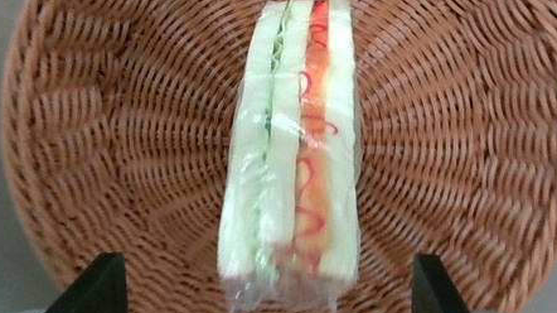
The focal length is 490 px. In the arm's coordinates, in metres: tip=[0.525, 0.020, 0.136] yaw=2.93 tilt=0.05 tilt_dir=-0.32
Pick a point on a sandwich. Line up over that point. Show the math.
Sandwich: at (287, 155)
Going straight down, the gripper lands at: (275, 251)
Gap right in the picture: about 0.002 m
Gap up in the picture: about 0.027 m
Picture right, in the arm's axes = (cos(yaw), sin(yaw)) = (cos(2.93), sin(2.93)) = (-0.978, 0.210)
Picture up, in the arm's axes = (-sin(yaw), cos(yaw)) = (-0.210, -0.978)
Move = gap right * picture right + gap up * picture up = 0.002 * (-0.978, 0.210) + 0.027 * (-0.210, -0.978) = (-0.008, -0.026) m
New position = tip + move = (0.525, 0.020) + (-0.008, -0.026) = (0.517, -0.006) m
Length of the move = sqrt((-0.008)^2 + (-0.026)^2) = 0.027 m
Lined up before moving (within 0.02 m)? 0.027 >= 0.02, so no
